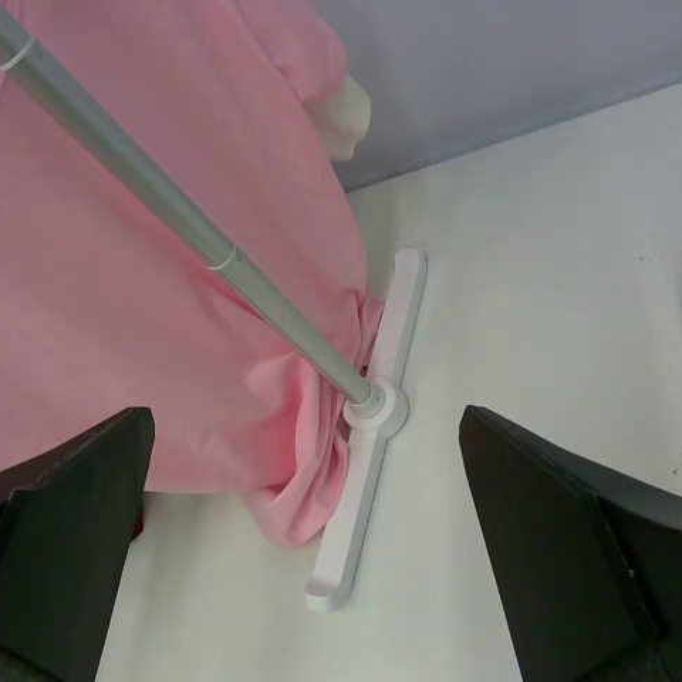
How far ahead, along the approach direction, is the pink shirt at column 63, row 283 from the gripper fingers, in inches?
6.6
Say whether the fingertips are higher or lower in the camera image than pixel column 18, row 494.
Higher
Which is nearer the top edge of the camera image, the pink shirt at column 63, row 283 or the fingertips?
The pink shirt at column 63, row 283
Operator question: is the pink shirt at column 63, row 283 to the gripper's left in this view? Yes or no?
Yes
